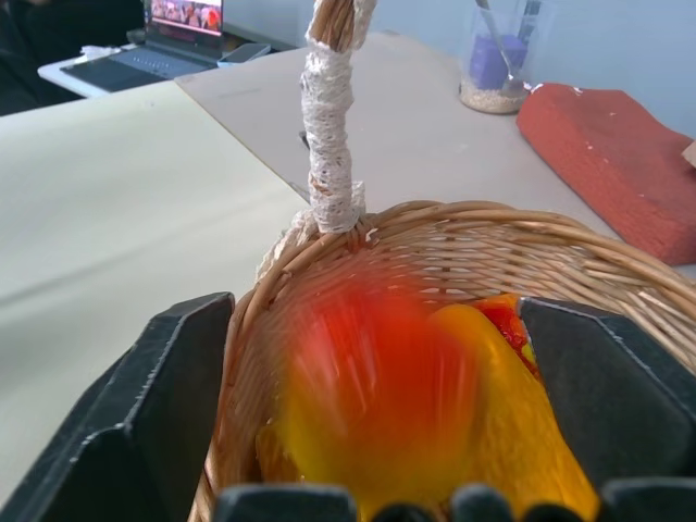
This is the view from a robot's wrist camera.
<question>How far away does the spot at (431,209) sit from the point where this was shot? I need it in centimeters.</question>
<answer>20.6 cm</answer>
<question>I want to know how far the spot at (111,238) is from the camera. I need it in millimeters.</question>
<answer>348 mm</answer>
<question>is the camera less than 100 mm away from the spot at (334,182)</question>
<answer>no</answer>
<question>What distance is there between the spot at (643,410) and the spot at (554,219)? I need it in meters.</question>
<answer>0.147 m</answer>
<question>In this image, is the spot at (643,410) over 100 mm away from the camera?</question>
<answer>no</answer>
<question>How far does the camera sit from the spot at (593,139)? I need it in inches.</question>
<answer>16.0 in</answer>
